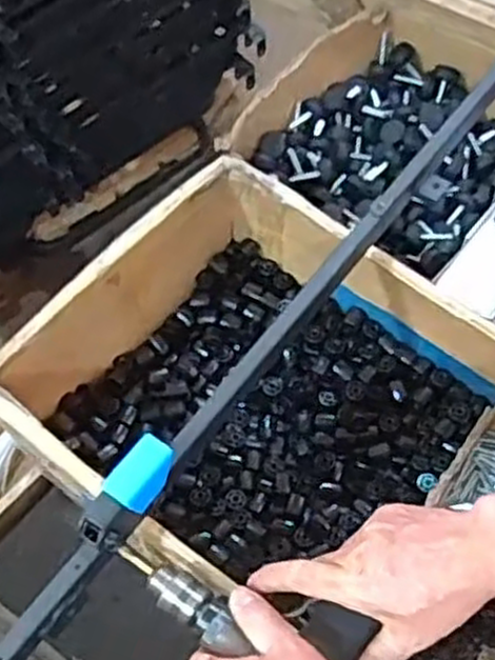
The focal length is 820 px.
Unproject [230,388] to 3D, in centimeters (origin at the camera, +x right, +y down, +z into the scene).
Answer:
(-1.4, 5.2, 71.0)

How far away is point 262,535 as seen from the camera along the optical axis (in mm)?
798

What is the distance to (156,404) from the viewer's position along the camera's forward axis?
856 mm

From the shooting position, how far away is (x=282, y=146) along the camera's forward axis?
0.988 metres

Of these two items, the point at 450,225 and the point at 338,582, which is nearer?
the point at 338,582

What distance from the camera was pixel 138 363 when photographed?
876mm

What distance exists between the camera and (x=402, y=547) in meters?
0.539

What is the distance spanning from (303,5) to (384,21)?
0.134 metres

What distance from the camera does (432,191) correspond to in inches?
30.16

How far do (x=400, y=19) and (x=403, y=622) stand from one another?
73.2cm

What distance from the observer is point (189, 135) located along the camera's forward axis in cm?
182.6

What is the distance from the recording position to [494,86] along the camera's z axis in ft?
2.785

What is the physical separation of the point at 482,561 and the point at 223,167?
0.471m

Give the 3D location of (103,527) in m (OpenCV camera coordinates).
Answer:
(-0.101, 0.140, 0.578)

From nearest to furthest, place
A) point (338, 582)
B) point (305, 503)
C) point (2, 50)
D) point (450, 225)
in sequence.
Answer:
point (338, 582), point (305, 503), point (450, 225), point (2, 50)

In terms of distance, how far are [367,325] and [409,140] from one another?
0.829 feet

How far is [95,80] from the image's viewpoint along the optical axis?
6.068ft

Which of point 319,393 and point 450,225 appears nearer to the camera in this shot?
point 319,393

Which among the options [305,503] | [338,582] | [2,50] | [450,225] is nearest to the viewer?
[338,582]

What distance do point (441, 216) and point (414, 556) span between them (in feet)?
1.698

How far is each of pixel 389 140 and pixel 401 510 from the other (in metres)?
0.543

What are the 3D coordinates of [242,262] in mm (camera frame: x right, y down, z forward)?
(-3, -71, 931)
